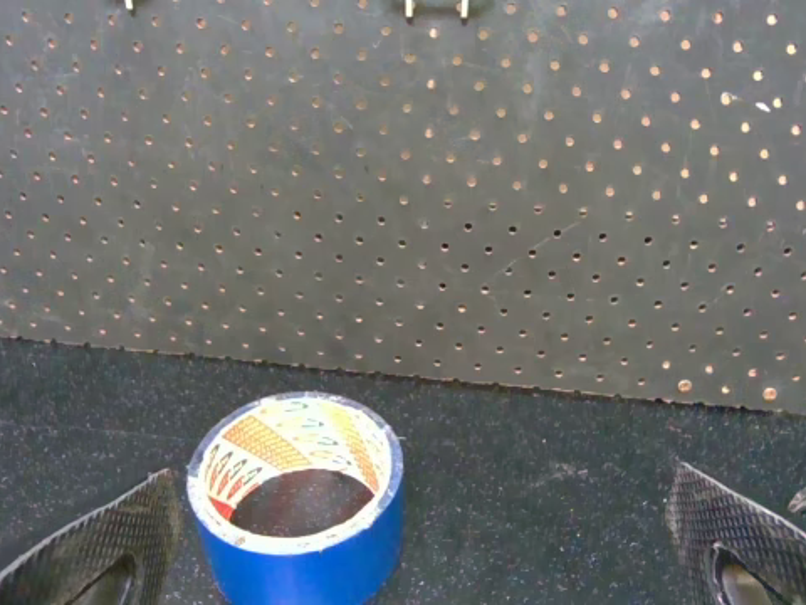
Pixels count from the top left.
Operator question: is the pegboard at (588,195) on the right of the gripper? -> Yes
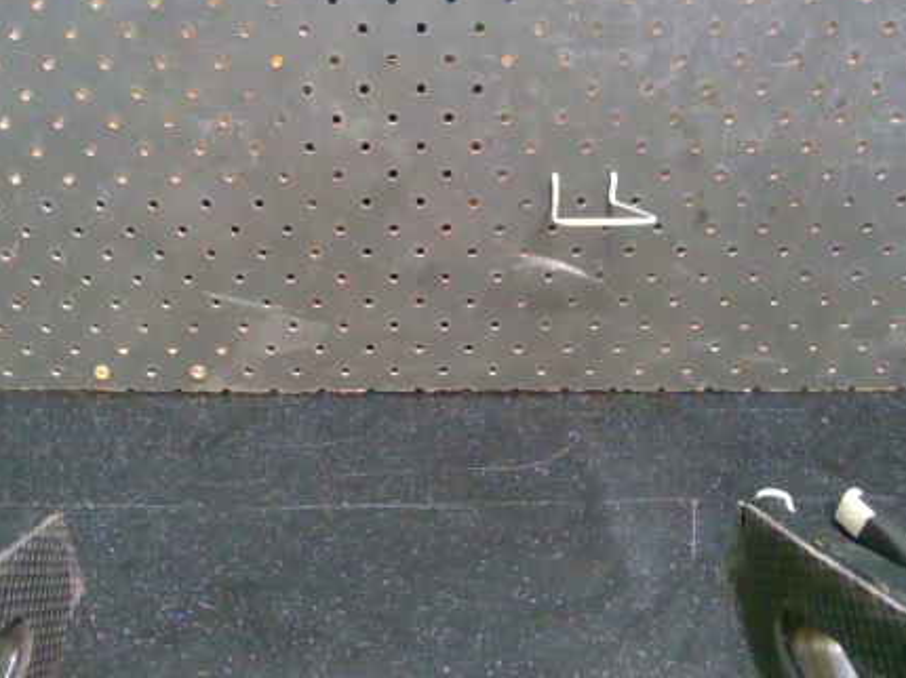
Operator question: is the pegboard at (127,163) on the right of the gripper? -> No
